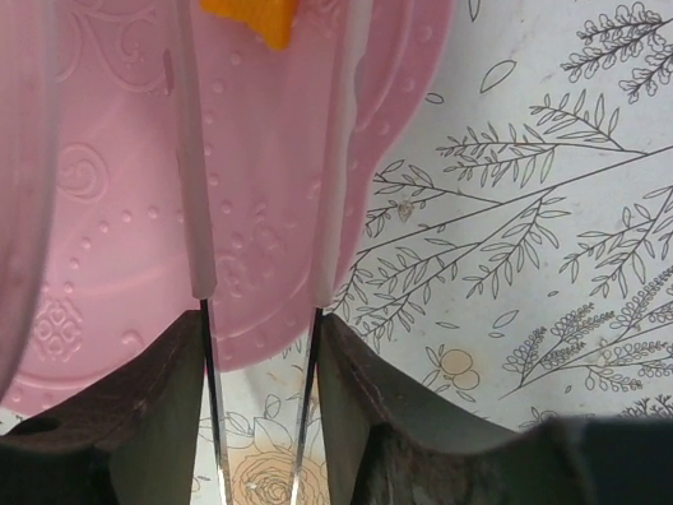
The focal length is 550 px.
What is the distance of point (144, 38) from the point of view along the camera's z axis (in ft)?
0.540

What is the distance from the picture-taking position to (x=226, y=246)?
180 millimetres

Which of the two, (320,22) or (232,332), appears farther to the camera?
(232,332)

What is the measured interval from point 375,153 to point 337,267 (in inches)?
1.60

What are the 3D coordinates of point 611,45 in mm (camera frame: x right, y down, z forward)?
(73, -56, 159)

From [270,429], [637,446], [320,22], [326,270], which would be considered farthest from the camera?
[270,429]

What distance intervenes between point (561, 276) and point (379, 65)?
86 mm

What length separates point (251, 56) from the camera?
0.536 feet

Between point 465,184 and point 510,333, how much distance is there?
0.171ft

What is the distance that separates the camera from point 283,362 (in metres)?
0.199

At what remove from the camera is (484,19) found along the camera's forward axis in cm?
15.9

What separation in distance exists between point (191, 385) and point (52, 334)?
11.4 cm

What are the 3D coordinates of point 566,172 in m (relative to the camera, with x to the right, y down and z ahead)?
(0.066, -0.023, 0.171)

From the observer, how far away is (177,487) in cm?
9.6

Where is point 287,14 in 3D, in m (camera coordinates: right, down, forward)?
(-0.014, -0.067, 0.155)

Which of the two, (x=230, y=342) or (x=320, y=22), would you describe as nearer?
(x=320, y=22)

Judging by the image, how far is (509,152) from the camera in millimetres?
170

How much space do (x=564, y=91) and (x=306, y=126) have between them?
0.239 feet

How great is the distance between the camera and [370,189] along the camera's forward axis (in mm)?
171

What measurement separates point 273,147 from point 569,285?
101 millimetres

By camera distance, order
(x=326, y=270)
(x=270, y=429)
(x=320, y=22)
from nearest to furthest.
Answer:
1. (x=320, y=22)
2. (x=326, y=270)
3. (x=270, y=429)

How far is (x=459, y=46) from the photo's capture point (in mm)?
162

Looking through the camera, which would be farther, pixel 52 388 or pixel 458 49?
pixel 52 388
